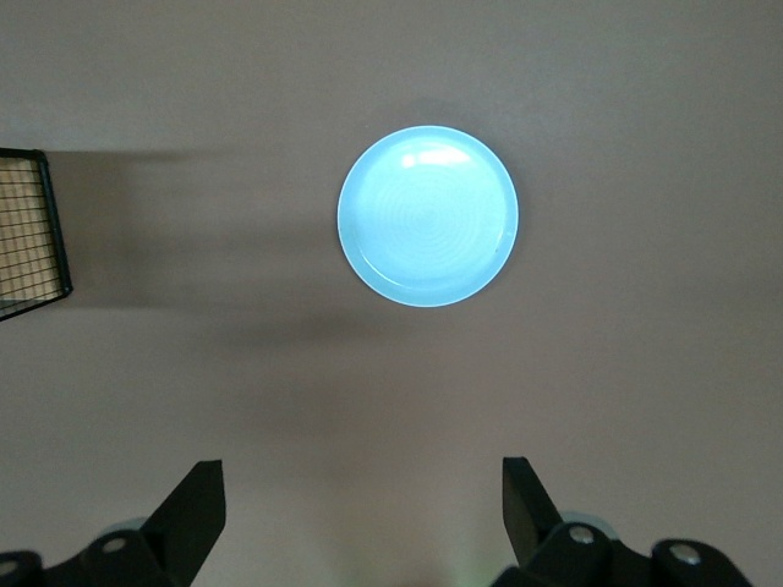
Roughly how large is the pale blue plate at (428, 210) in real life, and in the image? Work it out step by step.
True size ≈ 18.5 cm
Edge pixels: (428, 126), (428, 306)
Size in pixels = 306 - 126 = 180 px
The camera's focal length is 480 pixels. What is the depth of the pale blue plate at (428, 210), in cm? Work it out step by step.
Distance from the camera = focal length × true size / size in pixels = 480 × 18.5 / 180 = 49.3 cm
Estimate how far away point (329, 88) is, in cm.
47.2
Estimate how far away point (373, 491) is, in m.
0.59
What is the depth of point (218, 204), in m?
0.51
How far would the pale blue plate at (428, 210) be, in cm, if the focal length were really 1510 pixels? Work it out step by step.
Distance from the camera = focal length × true size / size in pixels = 1510 × 18.5 / 180 = 155.2 cm
